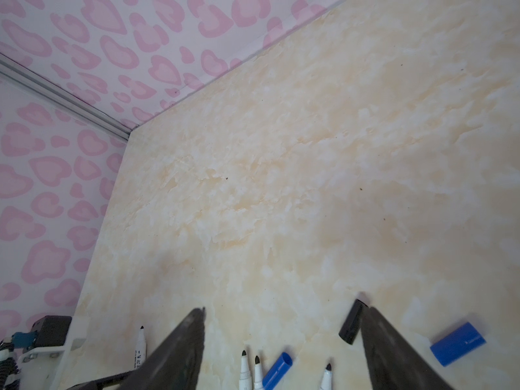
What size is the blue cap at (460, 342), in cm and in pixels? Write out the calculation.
Physical span ≈ 3.4 cm
Edge pixels: (436, 358), (477, 331)
Span in pixels = sqrt((477 - 436)^2 + (358 - 331)^2) = 49 px
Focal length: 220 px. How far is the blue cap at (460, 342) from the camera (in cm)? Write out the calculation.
Depth = focal length * physical span / span in pixels = 220 * 3.4 / 49 = 15.3 cm
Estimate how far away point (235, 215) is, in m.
0.326
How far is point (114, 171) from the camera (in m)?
0.672
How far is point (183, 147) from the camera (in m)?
0.468
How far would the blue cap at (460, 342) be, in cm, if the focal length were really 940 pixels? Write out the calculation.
Depth = focal length * physical span / span in pixels = 940 * 3.4 / 49 = 65.2 cm
